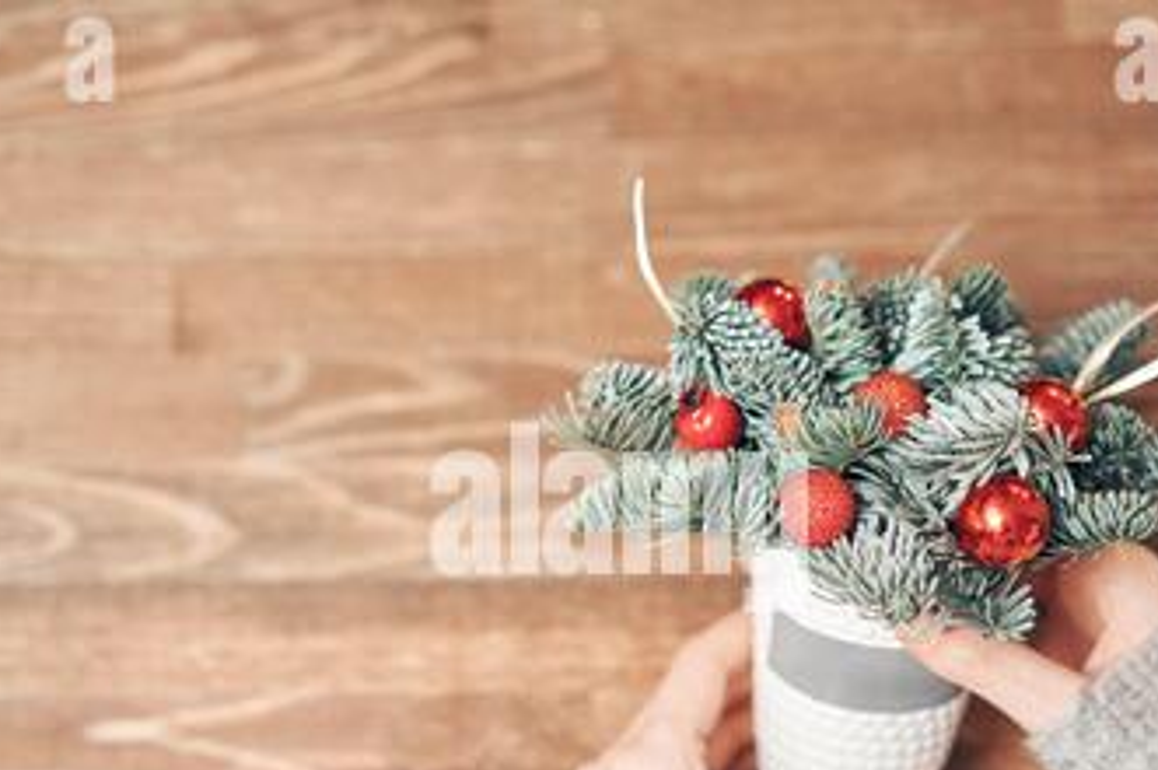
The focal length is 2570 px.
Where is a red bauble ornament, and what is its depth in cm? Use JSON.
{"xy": [1002, 523], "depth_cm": 79.1}
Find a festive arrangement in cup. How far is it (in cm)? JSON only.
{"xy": [893, 435], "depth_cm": 80.9}
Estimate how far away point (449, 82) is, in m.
1.148
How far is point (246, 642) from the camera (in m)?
1.050
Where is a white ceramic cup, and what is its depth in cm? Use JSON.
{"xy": [841, 701], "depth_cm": 90.4}
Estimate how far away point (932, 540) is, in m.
0.811
